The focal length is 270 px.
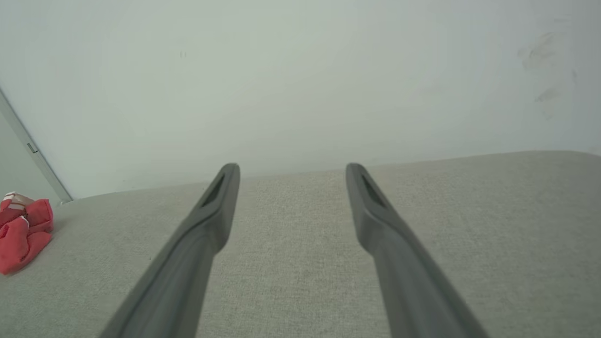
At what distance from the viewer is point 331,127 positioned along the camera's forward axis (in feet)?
2.08

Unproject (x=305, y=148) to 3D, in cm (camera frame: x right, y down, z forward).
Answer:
(1.1, -5.3, 67.2)

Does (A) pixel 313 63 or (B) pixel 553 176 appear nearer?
(B) pixel 553 176

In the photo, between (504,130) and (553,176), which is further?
(504,130)

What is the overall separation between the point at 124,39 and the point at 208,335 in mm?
685

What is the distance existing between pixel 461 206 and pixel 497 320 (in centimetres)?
14.5

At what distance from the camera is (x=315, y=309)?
9.63 inches

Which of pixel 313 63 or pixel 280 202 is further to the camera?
pixel 313 63

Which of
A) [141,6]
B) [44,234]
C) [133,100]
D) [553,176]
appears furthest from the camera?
[133,100]

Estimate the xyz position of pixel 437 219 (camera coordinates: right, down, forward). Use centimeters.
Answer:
(15.9, 5.9, 31.5)

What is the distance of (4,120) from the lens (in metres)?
0.74

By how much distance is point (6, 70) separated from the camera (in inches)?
27.57

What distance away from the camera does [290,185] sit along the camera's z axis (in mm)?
451

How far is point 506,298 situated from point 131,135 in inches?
33.88

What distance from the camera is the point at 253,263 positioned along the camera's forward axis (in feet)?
1.00

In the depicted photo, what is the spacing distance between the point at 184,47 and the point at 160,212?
38.6cm

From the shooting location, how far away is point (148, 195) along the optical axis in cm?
53.3

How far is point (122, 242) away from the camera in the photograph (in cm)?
39.1

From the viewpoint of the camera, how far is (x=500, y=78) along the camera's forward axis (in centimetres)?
53.2

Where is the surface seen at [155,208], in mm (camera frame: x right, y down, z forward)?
(-261, 71, 470)

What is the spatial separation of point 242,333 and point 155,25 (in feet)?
2.14

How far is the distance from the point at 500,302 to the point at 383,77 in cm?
45.9

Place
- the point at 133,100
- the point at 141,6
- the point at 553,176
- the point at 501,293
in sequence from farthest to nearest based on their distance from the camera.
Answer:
1. the point at 133,100
2. the point at 141,6
3. the point at 553,176
4. the point at 501,293
